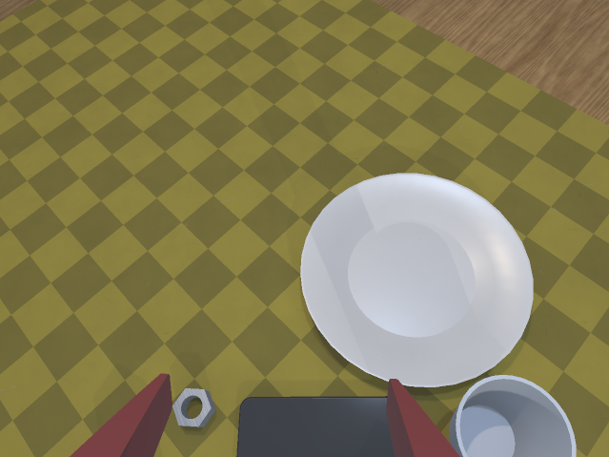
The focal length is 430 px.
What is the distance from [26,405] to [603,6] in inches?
81.46

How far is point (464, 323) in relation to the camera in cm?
42.2

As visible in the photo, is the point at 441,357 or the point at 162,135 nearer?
the point at 441,357

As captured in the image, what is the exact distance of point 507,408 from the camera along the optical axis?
0.372 meters

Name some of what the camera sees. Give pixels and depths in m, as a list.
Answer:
- cup [510,422]: 0.378 m
- plate [416,280]: 0.448 m
- nut [183,405]: 0.401 m
- phone [314,427]: 0.387 m

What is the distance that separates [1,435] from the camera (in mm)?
411

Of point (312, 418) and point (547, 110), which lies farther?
point (547, 110)

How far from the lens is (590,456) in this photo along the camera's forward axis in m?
0.369

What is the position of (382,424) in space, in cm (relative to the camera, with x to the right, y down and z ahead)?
(7.1, 17.6, 38.5)

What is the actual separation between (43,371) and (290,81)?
460 mm

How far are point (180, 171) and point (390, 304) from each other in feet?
1.003

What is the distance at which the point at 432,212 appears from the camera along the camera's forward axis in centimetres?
47.8

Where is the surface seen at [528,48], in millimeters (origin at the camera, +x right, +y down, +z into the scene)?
(797, -641, 1514)

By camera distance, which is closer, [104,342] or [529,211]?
[104,342]

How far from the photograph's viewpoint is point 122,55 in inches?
25.47

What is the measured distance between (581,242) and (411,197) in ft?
0.610

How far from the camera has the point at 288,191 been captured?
20.27 inches

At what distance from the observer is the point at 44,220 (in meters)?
0.521
